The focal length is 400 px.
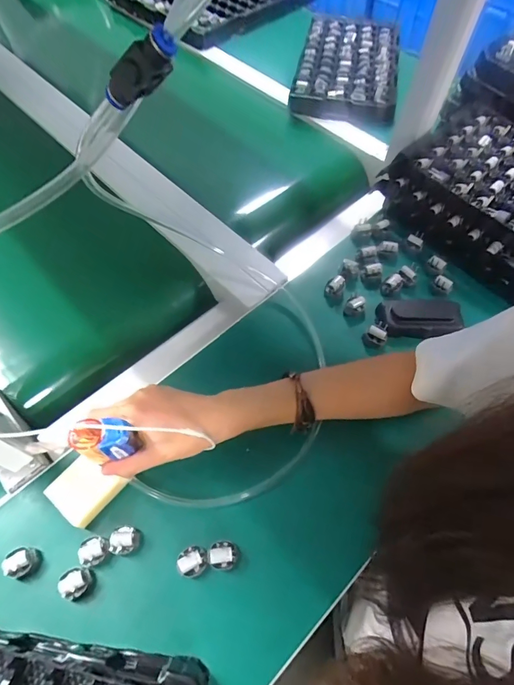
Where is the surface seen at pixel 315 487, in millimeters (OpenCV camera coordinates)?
(62, 152, 418)

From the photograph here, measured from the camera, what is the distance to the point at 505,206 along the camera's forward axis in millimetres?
534

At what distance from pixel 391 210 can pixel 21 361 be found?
0.598 m

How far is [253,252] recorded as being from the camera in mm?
592

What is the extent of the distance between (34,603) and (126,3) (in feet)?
4.106

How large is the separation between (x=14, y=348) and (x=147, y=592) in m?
0.384

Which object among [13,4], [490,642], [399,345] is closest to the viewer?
[490,642]

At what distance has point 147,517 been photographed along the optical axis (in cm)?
40.7

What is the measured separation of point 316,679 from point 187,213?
62.4cm

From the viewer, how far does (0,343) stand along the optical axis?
56.2cm

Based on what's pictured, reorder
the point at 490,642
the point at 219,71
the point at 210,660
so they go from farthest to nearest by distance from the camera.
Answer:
the point at 219,71 > the point at 210,660 > the point at 490,642

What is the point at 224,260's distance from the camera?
0.565 meters

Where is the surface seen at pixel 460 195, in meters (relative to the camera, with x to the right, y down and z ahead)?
(0.280, -0.202, 0.549)

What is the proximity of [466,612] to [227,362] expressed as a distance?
0.341 m

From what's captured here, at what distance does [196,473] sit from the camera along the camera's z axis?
439 mm

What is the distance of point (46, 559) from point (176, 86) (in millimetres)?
845

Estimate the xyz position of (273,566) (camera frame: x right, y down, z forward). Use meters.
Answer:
(0.016, 0.222, 0.394)

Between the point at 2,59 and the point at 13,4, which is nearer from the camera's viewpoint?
the point at 2,59

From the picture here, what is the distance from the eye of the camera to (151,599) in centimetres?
37.7

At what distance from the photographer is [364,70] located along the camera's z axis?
32.49 inches

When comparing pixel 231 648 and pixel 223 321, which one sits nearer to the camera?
pixel 231 648

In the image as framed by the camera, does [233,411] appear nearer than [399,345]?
Yes

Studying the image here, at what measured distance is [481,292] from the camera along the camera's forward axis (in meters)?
0.560
